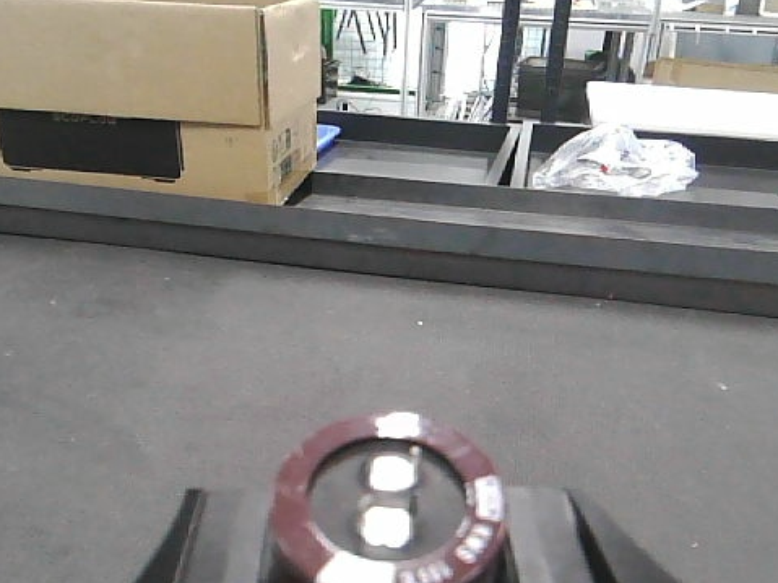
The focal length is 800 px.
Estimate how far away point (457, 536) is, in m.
0.097
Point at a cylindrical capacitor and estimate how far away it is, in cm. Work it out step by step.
Pixel: (389, 510)
Opposite edges: (275, 578), (494, 578)
Apparent size = 494 - 275 = 219 px
Physical size ≈ 2.5 cm
Depth = focal length · physical size / apparent size = 800 · 2.5 / 219 = 9.1 cm
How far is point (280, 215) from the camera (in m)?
0.949
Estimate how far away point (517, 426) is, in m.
0.692
